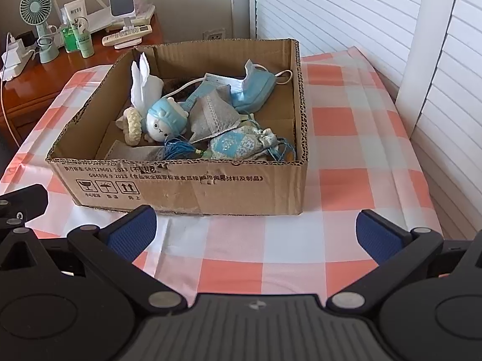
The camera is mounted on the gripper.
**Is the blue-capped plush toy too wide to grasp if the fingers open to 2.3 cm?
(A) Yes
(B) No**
(A) Yes

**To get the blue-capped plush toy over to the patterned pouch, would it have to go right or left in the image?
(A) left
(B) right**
(B) right

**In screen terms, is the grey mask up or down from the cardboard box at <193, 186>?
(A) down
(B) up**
(B) up

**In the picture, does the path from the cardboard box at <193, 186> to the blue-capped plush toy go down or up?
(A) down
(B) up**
(B) up

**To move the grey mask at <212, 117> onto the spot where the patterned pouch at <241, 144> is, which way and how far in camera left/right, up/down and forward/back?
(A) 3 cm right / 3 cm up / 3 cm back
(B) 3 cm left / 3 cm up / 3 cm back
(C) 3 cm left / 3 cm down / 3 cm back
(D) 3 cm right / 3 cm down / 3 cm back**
(D) 3 cm right / 3 cm down / 3 cm back

